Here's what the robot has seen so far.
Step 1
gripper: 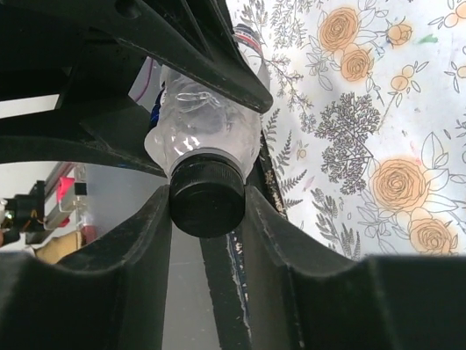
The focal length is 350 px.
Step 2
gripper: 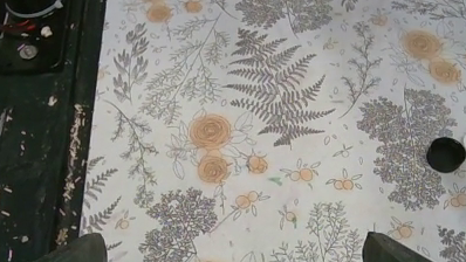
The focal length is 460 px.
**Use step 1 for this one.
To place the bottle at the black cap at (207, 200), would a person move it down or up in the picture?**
Down.

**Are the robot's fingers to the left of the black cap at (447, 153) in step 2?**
Yes.

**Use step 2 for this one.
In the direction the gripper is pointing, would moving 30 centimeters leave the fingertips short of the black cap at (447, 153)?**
No.

